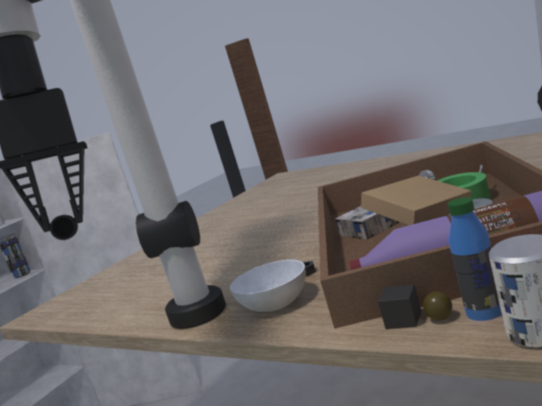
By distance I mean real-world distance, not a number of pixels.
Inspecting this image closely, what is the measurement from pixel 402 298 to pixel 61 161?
44.9 cm

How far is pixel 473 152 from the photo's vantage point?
135.9cm

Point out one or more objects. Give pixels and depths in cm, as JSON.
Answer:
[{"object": "bottle", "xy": [473, 261], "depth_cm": 72.9}, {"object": "cap", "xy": [63, 227], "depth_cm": 63.0}, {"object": "block", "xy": [400, 307], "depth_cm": 78.4}, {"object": "can", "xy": [532, 291], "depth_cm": 63.4}]

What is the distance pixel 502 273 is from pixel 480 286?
91 mm

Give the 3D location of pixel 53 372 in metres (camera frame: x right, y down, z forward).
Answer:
(-0.819, 0.641, 2.294)

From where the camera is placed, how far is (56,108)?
61.1 centimetres

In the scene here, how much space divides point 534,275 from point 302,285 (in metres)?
0.414

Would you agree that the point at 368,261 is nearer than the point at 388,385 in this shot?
Yes

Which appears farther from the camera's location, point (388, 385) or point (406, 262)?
point (388, 385)

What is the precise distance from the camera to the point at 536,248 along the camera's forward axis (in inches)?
25.26

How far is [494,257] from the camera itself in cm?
65.8

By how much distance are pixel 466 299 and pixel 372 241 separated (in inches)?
15.98

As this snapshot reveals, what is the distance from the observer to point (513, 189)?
47.07 inches

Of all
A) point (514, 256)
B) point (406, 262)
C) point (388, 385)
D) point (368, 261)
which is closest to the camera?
point (514, 256)

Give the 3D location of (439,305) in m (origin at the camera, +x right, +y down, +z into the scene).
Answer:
(0.217, 0.132, 0.764)

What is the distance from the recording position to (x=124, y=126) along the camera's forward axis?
959 mm

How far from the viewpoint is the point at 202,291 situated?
1.028 m

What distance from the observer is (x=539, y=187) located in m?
1.022
